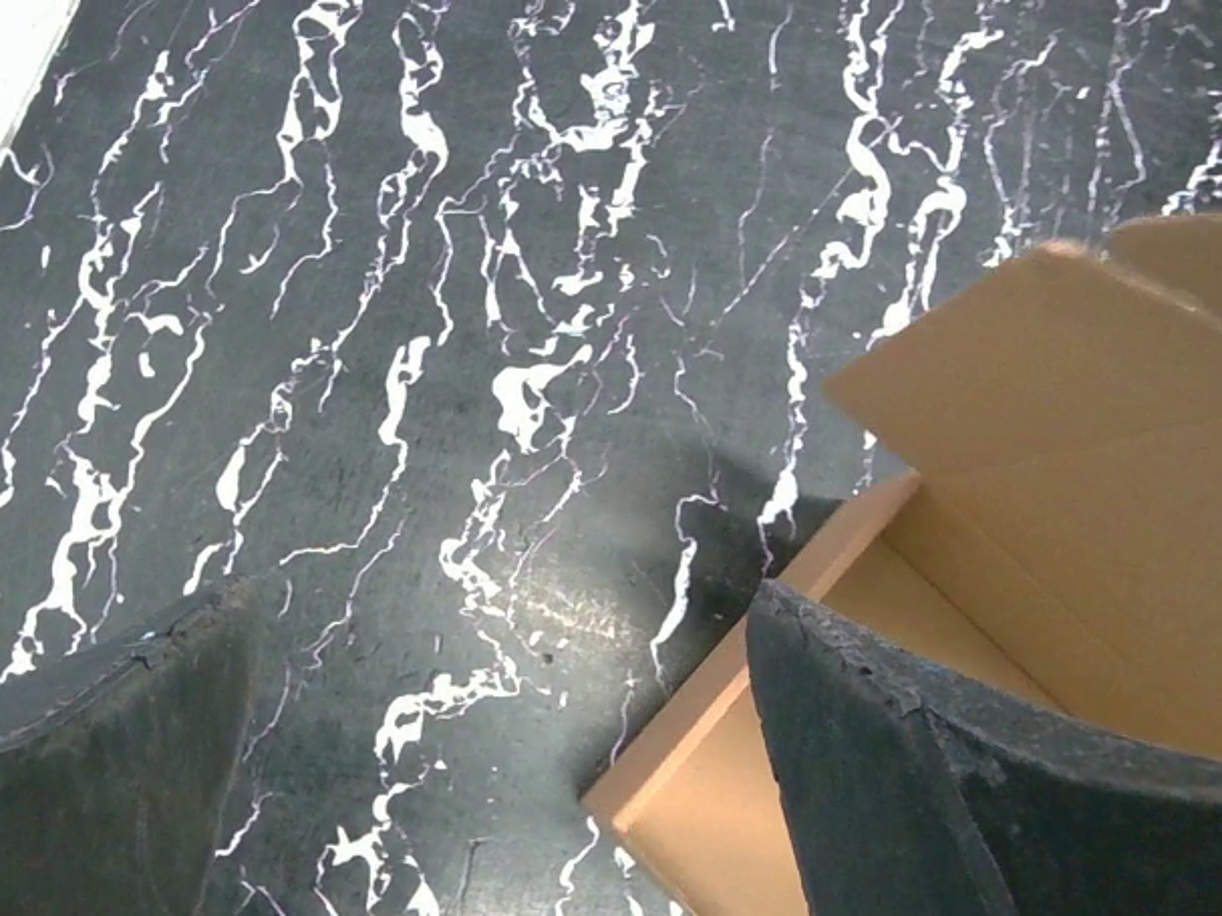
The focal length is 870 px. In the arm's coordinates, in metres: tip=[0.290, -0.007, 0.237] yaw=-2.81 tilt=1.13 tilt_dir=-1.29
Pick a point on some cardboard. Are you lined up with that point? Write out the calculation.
Cardboard: pixel (1120, 548)
Where the gripper would land if lowered vertically: (452, 662)
Error right in the image ≈ 0.192 m
Error up in the image ≈ 0.026 m
Image right, in the arm's axes = (cos(yaw), sin(yaw)) = (cos(-2.81), sin(-2.81)) = (-0.946, -0.326)
Image up, in the arm's axes = (-sin(yaw), cos(yaw)) = (0.326, -0.946)
Move = error right × image right + error up × image up = 0.192 × (-0.946, -0.326) + 0.026 × (0.326, -0.946) = (-0.173, -0.087) m
Target = tip + move = (0.290, -0.007) + (-0.173, -0.087) = (0.117, -0.094) m
Length of the move = √((-0.173)² + (-0.087)²) = 0.194 m
Lined up (within 0.02 m)? 0.194 ≥ 0.02, so no
